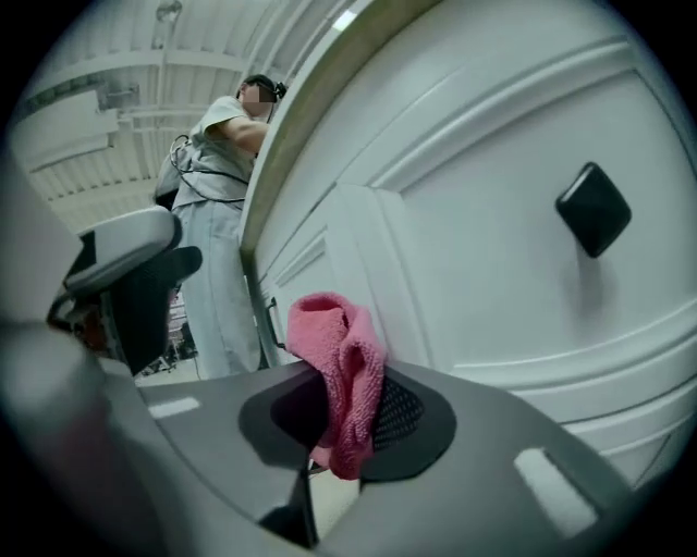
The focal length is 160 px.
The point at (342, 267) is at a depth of 15.7 cm.
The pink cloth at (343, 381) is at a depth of 8.2 cm.
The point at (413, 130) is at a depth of 8.1 cm.
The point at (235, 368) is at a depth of 33.8 cm.
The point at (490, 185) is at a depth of 6.4 cm.
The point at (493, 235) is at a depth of 6.9 cm.
